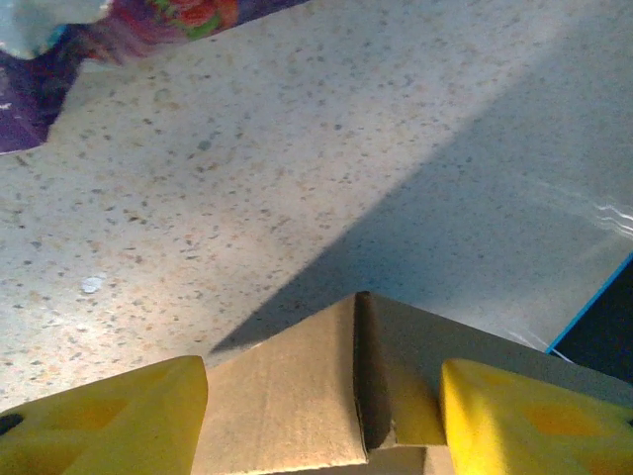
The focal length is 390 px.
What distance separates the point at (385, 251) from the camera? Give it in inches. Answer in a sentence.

I'd say 9.7 inches.

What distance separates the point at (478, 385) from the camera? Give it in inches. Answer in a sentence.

I'd say 2.9 inches.

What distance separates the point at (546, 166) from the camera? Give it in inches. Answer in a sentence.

I'd say 12.0 inches.

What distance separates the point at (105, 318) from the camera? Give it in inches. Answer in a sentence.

I'd say 6.4 inches.

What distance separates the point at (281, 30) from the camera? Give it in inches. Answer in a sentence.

I'd say 5.6 inches.

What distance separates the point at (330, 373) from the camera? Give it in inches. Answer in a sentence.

I'd say 4.2 inches.

